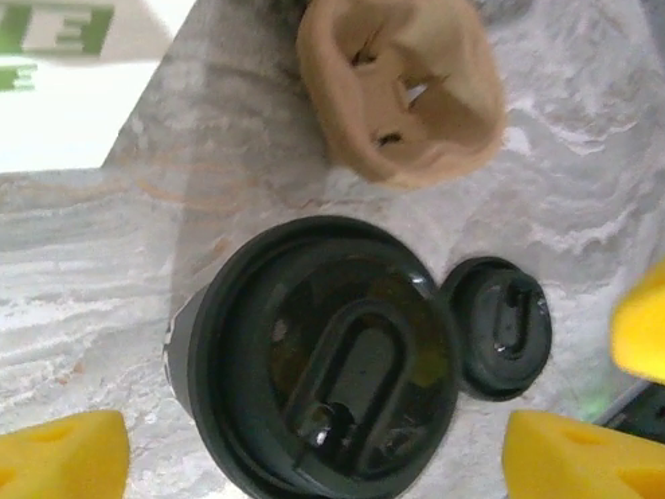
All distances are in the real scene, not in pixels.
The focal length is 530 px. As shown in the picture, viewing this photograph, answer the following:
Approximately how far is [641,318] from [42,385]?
21.4 centimetres

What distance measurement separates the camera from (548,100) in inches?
15.88

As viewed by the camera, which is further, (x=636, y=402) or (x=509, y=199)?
(x=636, y=402)

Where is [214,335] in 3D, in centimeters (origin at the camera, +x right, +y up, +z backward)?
(-3.1, -2.3, -13.9)

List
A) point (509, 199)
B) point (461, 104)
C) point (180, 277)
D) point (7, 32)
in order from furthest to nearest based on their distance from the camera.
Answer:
point (509, 199) > point (461, 104) > point (180, 277) > point (7, 32)

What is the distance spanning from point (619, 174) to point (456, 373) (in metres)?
0.349

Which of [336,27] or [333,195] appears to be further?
[333,195]

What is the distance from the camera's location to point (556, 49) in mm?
418

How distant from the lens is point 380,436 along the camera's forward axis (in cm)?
14.6

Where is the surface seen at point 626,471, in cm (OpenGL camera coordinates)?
(3.8, -2.9, -7.1)

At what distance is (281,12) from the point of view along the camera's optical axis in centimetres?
29.5

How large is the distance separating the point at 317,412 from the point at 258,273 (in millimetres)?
40

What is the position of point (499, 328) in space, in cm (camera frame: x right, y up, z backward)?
(9.9, -4.7, -32.1)

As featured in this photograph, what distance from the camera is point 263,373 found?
0.434 ft

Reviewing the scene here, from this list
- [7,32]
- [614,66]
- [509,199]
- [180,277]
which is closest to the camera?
[7,32]

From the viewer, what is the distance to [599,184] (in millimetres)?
419

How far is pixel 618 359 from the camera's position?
0.131 meters

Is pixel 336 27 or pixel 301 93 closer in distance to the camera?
pixel 336 27

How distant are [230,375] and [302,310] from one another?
0.025m

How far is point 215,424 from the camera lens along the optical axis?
0.446 feet

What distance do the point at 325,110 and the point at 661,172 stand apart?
0.367m

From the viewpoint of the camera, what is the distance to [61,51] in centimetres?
12.4

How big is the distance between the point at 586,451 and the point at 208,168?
0.724 feet
